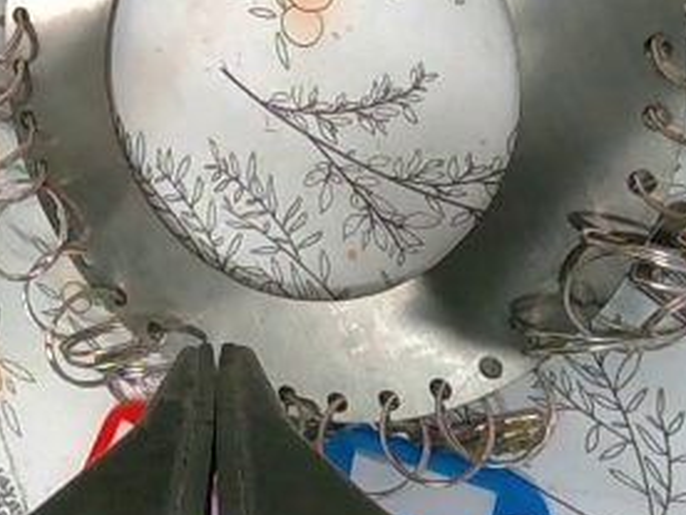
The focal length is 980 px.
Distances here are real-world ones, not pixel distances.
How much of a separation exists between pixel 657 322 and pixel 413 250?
0.151ft

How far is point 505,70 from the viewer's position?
0.585 feet

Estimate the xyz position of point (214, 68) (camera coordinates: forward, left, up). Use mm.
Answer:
(198, 26, 39)

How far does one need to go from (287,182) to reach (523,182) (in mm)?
48

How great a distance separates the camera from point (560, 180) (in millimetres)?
180

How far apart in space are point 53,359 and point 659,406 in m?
0.138

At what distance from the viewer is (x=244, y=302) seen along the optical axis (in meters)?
0.210

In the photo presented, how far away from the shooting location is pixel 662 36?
0.546 ft

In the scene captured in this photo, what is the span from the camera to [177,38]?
0.199m

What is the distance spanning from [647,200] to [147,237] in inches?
4.01

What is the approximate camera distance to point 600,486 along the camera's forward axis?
19.7cm

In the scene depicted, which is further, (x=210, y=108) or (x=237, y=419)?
(x=210, y=108)

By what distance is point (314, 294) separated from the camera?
0.206m

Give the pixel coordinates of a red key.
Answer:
(115, 431)

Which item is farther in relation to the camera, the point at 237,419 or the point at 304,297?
the point at 304,297

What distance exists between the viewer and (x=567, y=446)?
0.645 ft

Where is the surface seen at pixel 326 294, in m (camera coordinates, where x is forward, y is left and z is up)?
(0.205, 0.004, -0.008)
